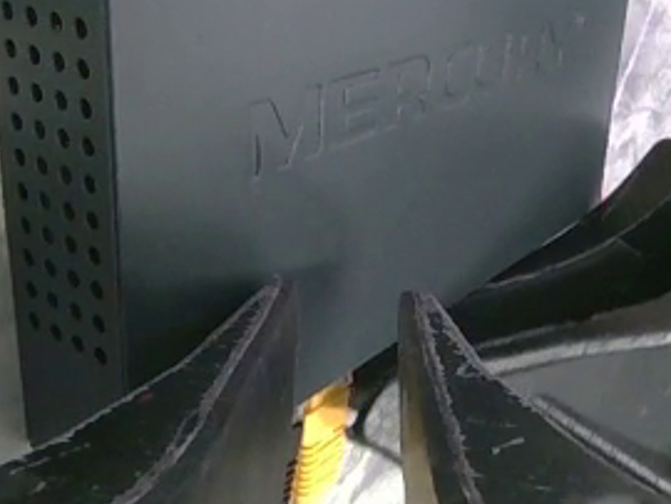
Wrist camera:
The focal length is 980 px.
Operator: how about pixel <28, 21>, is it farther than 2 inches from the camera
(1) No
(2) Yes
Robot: 2
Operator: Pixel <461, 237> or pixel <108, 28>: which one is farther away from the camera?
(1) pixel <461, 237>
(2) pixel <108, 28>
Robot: 1
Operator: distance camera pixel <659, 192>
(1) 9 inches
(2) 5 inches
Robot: 1
